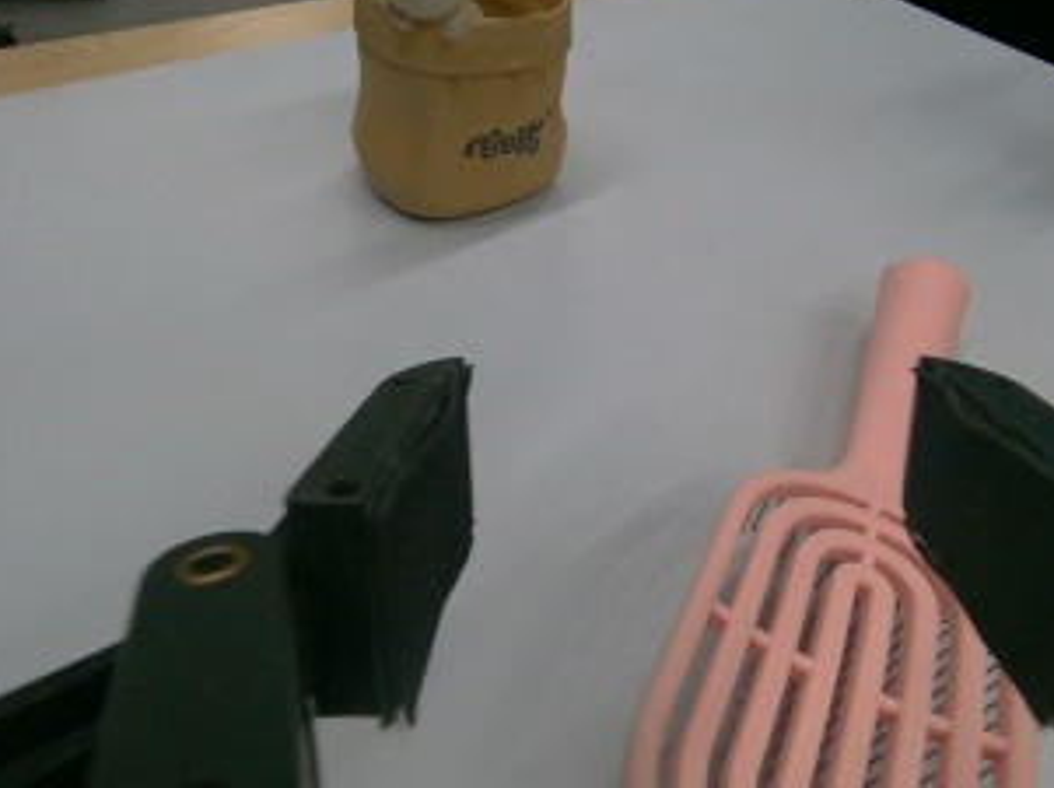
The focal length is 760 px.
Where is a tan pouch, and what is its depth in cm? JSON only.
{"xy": [456, 124], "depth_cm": 27.1}
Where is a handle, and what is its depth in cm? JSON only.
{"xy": [922, 288], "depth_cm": 25.6}
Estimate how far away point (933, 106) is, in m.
0.437
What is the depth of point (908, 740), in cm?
14.5
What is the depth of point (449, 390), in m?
0.089
